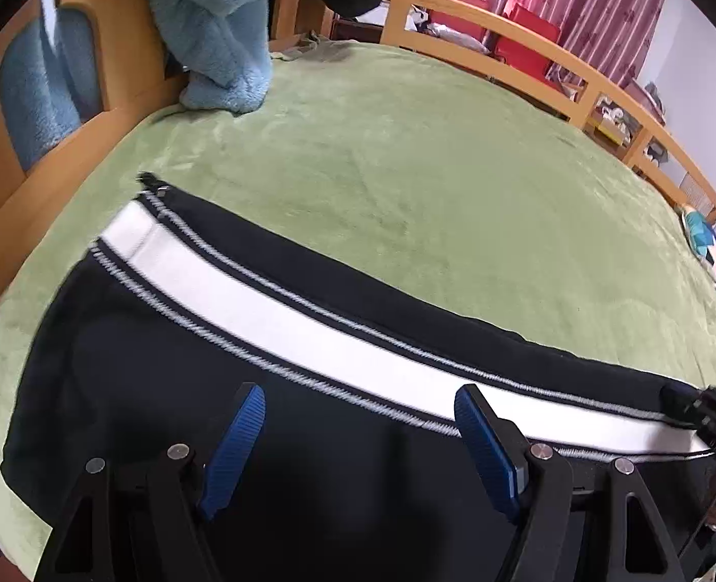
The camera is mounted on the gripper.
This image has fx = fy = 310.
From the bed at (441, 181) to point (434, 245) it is 118mm.
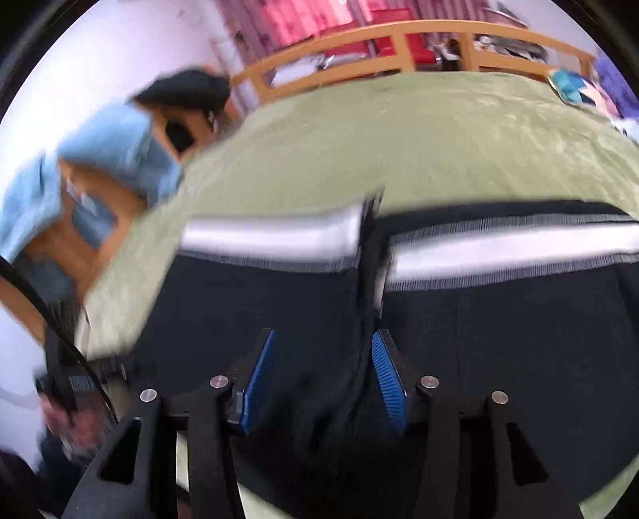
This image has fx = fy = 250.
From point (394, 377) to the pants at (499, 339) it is 104mm.
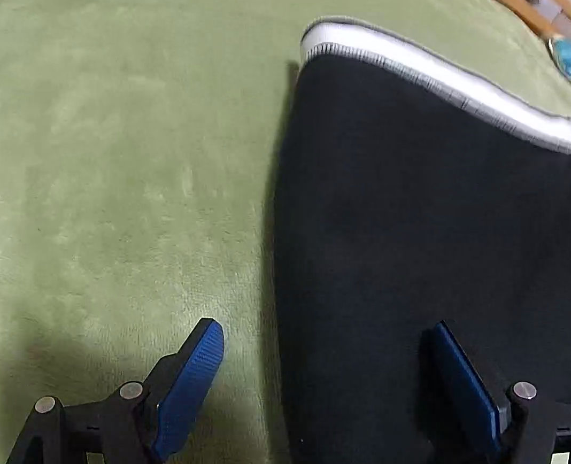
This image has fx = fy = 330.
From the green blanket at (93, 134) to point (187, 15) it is 141mm.
